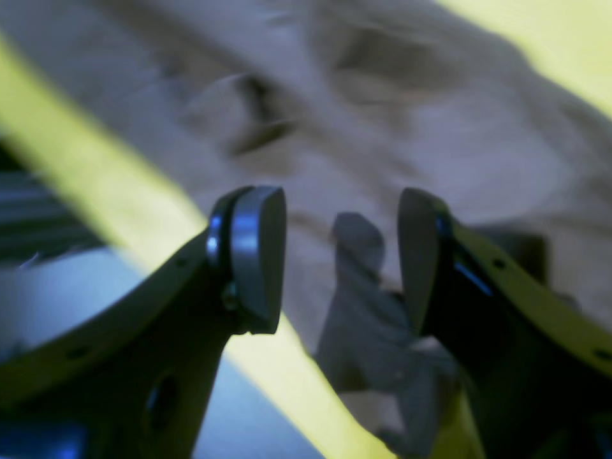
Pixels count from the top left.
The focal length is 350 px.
Prompt: Say how far the surface at (478, 258) is from the surface at (274, 92). (in cm) Format: JSON
Response: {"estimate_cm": 14.9}

Prompt: am i right that the surface at (439, 380) is further from camera than the surface at (210, 266)
Format: JSON
Response: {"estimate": true}

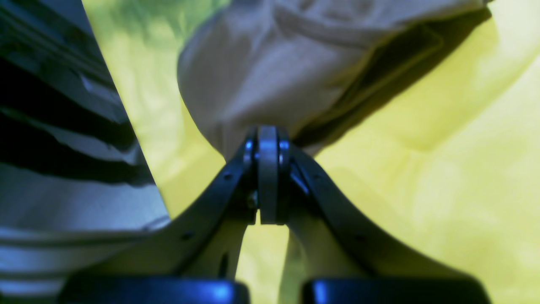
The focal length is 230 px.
Prompt: Say how far the surface at (174, 269) is from the surface at (407, 71). (in cm) Format: JSON
Response: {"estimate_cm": 20.8}

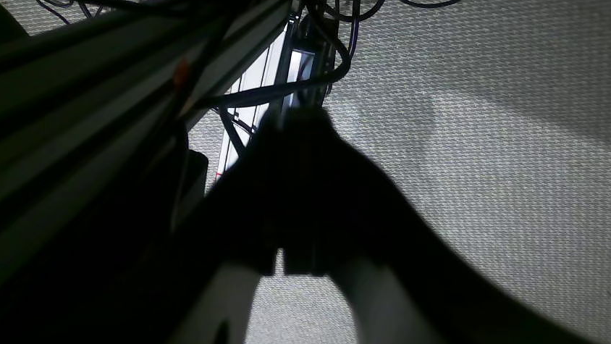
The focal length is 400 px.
Prompt: Say how far the surface at (604, 332) is from the surface at (456, 138). (in cm) Format: JSON
Response: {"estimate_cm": 55.1}

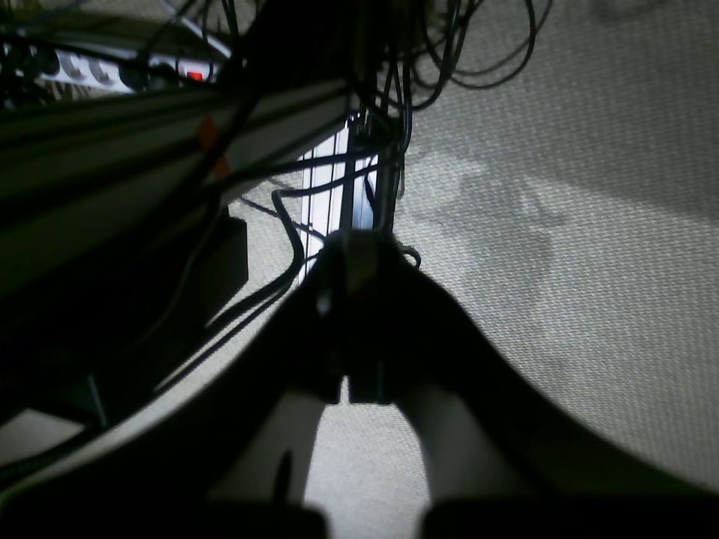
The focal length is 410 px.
Prompt: Say how far the surface at (451, 191) is from the surface at (695, 422). (in cm) Format: JSON
Response: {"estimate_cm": 61.5}

